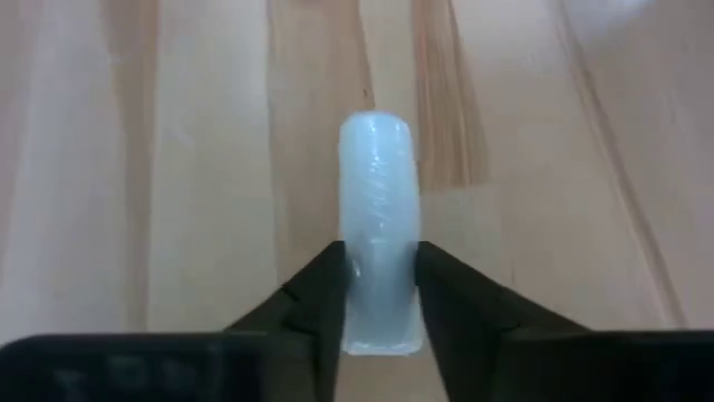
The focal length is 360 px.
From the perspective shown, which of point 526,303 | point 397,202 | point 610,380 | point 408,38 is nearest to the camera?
point 610,380

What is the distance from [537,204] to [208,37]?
0.501ft

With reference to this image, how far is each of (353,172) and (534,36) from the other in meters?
0.119

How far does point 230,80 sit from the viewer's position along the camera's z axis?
148 mm

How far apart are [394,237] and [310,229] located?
0.124 feet

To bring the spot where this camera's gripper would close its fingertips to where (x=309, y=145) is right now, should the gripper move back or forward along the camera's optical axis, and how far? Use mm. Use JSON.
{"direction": "forward", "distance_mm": 34}

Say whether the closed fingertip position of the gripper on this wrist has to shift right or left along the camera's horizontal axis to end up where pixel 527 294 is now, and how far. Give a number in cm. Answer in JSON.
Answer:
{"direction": "right", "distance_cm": 5.4}

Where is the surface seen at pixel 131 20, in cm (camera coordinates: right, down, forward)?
(-9.5, -7.6, 15.2)

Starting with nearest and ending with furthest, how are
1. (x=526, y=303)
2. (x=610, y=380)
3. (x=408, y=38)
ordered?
(x=610, y=380), (x=526, y=303), (x=408, y=38)

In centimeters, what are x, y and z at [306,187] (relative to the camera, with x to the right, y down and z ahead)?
(-1.9, -0.5, 13.8)

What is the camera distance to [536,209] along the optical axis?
14.4cm

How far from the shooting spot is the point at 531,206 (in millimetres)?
144

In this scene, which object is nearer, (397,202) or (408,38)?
(397,202)

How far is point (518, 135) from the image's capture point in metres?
0.153

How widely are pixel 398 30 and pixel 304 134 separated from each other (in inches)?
2.61

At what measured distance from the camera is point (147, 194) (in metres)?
0.133

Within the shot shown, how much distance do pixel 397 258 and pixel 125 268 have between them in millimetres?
94

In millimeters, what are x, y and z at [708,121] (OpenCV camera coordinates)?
(160, -36, 162)

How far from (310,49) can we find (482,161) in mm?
86

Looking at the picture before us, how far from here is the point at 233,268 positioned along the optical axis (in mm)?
128

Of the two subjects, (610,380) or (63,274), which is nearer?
(610,380)

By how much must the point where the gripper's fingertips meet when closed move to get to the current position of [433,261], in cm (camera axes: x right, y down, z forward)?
(0.9, -0.3, -2.0)

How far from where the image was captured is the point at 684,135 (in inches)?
6.27

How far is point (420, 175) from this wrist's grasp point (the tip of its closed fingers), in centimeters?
4.7

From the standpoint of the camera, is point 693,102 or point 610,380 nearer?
point 610,380

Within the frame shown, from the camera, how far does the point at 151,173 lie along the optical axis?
135 mm

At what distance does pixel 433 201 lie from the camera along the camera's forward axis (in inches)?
5.56
